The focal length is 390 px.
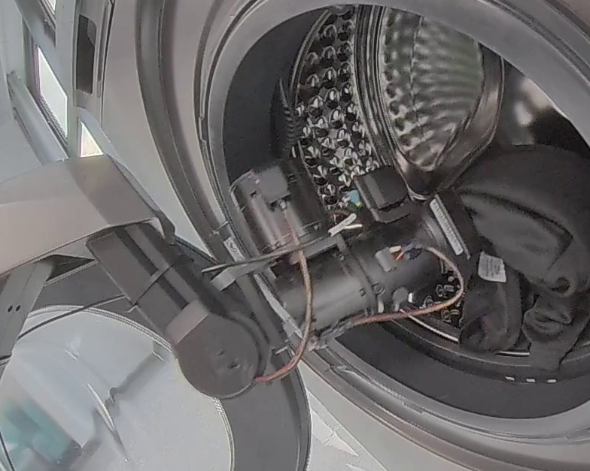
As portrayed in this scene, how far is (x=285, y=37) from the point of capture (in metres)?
0.226

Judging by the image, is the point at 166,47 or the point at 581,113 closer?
the point at 581,113

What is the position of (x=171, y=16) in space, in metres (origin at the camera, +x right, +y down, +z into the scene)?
(-0.085, -0.139, 0.249)

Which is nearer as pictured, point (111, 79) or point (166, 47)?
point (166, 47)

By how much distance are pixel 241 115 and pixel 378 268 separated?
5.41 inches

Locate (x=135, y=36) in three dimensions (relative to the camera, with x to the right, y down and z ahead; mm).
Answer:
(-117, -139, 275)

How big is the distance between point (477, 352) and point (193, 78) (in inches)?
12.35

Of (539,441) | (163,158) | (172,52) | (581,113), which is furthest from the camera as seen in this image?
(163,158)

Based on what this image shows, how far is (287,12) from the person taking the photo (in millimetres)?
171

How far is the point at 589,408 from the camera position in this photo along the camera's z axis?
16.1 cm

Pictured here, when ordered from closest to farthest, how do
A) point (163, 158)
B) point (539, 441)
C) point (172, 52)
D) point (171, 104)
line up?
1. point (539, 441)
2. point (172, 52)
3. point (171, 104)
4. point (163, 158)

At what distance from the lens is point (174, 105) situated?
312 mm

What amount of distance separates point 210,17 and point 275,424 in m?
0.354

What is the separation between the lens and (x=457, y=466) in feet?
1.083

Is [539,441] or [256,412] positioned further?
[256,412]

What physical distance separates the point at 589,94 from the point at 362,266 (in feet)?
0.610

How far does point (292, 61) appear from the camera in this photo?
10.76 inches

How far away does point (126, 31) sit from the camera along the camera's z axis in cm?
27.9

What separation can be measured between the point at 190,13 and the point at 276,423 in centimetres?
35.7

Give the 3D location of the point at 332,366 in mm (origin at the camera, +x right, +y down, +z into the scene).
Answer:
(35, 138, 405)

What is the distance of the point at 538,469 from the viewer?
240mm

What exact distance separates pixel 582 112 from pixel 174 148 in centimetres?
31.8

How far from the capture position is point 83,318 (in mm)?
377
